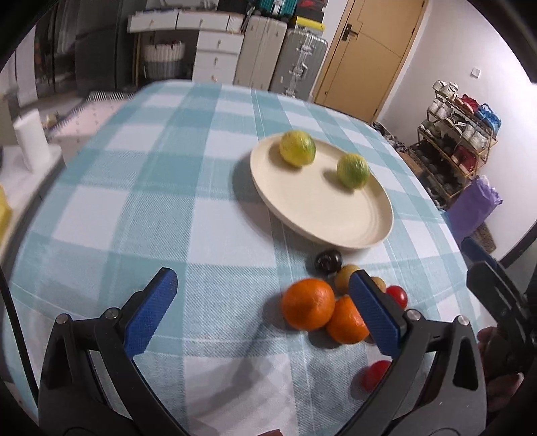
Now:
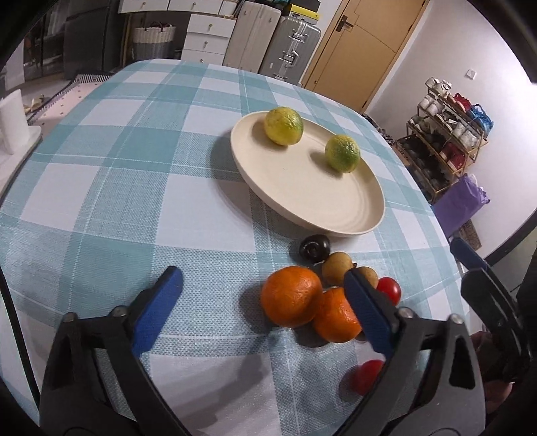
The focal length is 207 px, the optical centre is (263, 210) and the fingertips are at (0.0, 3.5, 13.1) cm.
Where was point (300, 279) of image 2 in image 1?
[314, 289]
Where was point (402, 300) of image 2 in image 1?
[410, 305]
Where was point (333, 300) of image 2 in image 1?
[344, 306]
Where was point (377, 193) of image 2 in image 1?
[386, 206]
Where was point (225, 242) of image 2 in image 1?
[249, 258]
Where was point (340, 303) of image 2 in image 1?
[349, 308]
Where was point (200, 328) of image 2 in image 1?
[229, 332]
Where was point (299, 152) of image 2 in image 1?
[312, 171]
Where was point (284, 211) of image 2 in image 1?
[300, 229]
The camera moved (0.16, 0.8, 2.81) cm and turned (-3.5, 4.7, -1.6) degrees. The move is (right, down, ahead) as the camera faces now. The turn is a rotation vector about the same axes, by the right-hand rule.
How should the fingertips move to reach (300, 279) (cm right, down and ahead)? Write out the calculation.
Match in image 1: (314, 289)
Lens distortion: small
With the camera's turn undone = (314, 289) rotated by (3.5, -4.7, 1.6) degrees = (293, 275)
Shift in x = 293 - 300 = -7 px, too small to triangulate
Depth by eye ≈ 14.2 cm
Right of the camera ≈ 2.7 cm
Down from the camera ≈ 5.0 cm
Offset = (right, down, depth) - fingertips = (2.7, 5.0, 14.2) - (0.0, 3.5, 13.1) = (2.7, 1.5, 1.1) cm
Is that point where the fingertips would close? maybe
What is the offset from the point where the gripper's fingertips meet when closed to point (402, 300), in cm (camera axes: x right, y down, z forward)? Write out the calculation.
Match in image 1: (410, 305)
Lens distortion: too large to triangulate
Depth by eye ≈ 22.2 cm
Right of the camera ≈ 19.5 cm
Down from the camera ≈ 12.7 cm
Offset = (right, down, depth) - fingertips = (19.5, 12.7, 22.2) - (0.0, 3.5, 13.1) = (19.5, 9.2, 9.1) cm
Is that point where the fingertips would close? no
